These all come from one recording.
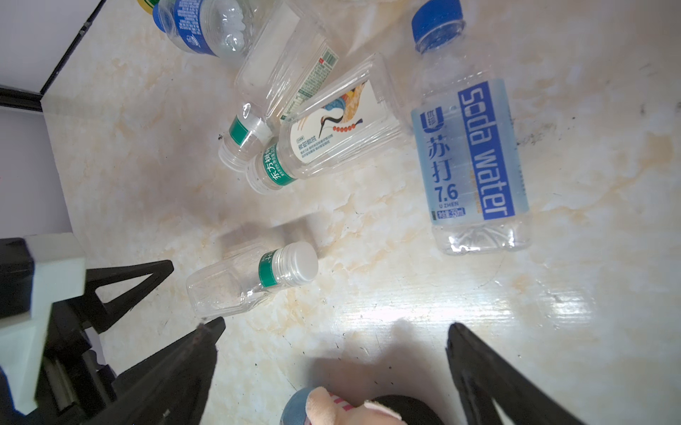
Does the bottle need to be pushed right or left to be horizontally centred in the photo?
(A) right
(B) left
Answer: (B) left
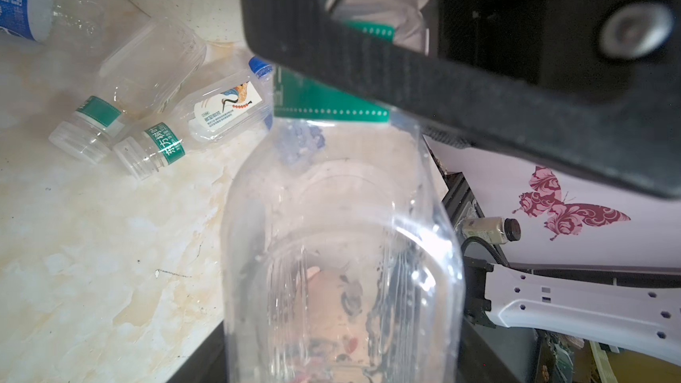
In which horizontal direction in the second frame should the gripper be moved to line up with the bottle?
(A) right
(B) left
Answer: (B) left
